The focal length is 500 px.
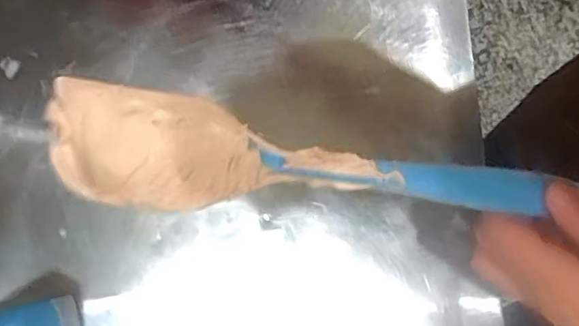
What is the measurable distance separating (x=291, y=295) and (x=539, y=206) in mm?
260

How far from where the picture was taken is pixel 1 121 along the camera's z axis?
0.470m

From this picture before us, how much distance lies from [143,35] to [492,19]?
1.136 metres

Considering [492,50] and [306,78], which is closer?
[306,78]

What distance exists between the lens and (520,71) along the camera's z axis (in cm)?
132.4

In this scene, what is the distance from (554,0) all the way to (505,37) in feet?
0.585

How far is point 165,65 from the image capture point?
1.586 feet

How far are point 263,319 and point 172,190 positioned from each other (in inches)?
10.48

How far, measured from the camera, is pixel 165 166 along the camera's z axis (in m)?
0.221

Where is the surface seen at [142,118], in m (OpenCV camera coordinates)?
(-0.064, -0.020, 0.221)

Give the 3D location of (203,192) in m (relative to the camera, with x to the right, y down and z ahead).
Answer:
(-0.039, 0.013, 0.226)

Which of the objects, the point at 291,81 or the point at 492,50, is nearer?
the point at 291,81

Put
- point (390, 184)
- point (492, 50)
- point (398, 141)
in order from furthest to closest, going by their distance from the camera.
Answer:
1. point (492, 50)
2. point (398, 141)
3. point (390, 184)

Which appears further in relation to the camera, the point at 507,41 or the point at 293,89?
the point at 507,41

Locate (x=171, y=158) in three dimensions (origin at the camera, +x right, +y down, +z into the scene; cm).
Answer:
(-5.2, -0.2, 22.2)

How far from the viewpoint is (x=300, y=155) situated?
235mm

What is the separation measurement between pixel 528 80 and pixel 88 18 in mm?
1165

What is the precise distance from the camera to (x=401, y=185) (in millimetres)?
244

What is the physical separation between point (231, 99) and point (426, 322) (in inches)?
10.53

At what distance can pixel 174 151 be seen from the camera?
0.223 metres

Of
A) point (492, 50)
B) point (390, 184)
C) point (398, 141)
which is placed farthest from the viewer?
point (492, 50)

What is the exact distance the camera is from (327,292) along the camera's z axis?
45.9cm

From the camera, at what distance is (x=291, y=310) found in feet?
1.496
